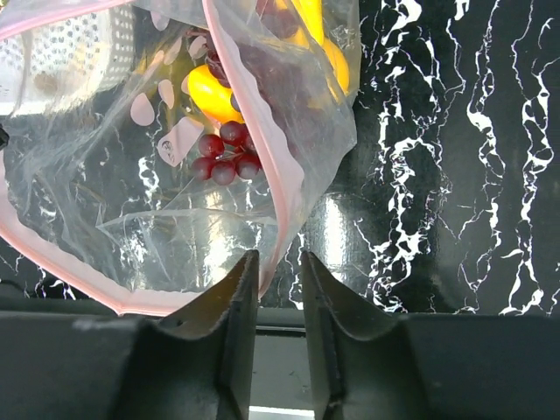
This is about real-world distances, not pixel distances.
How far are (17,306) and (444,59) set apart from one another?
665mm

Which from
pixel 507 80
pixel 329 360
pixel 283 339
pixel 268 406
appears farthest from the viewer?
pixel 268 406

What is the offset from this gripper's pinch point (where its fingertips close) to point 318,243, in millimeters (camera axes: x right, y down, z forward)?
(44, 18, 274)

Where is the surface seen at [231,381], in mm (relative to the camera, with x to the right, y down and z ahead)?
(-12, 37, 76)

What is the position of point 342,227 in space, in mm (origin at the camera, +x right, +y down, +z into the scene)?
(71, 16, 414)

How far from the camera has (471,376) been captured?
0.031 metres

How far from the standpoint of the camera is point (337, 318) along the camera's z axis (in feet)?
0.256

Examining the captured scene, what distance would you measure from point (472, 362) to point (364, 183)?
37.7cm

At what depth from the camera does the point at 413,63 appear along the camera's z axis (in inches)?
14.09

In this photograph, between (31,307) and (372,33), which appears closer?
(372,33)

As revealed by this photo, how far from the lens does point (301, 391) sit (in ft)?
1.576

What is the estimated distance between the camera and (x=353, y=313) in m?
0.082

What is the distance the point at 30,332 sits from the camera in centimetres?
3.4

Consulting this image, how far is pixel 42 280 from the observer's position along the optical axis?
19.46 inches

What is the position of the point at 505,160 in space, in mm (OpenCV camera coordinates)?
(242, -58, 370)

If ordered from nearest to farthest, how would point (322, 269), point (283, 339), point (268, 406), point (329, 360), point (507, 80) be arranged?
point (329, 360)
point (322, 269)
point (507, 80)
point (283, 339)
point (268, 406)

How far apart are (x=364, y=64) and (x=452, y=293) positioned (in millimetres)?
289

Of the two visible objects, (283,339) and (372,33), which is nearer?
(372,33)

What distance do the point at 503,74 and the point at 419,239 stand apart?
0.194 meters

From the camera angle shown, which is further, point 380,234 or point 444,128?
point 380,234

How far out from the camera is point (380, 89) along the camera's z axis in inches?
14.53

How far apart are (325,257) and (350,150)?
0.134 m

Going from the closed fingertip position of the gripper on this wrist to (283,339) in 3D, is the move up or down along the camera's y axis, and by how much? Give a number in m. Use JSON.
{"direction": "down", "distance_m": 0.151}

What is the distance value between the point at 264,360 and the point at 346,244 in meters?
0.205

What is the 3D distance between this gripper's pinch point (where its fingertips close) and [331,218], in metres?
0.271

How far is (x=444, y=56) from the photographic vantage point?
35.2cm

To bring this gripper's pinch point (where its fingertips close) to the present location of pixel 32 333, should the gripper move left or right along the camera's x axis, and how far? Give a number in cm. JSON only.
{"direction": "left", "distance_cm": 2.3}
